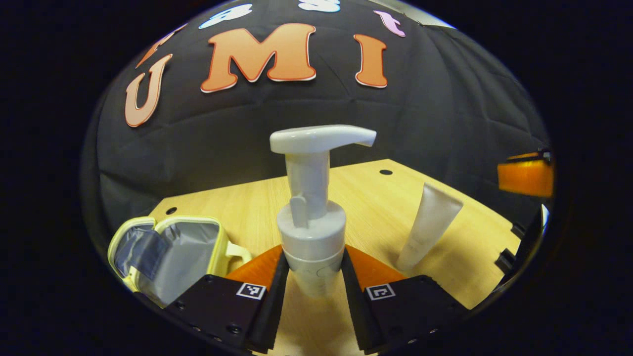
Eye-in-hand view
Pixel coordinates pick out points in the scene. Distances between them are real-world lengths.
What distance is there between the spot at pixel (314, 201) and the spot at pixel (275, 252)? Round it.
0.08 metres.
Does the photo show a pale wooden table? Return a boolean.
True
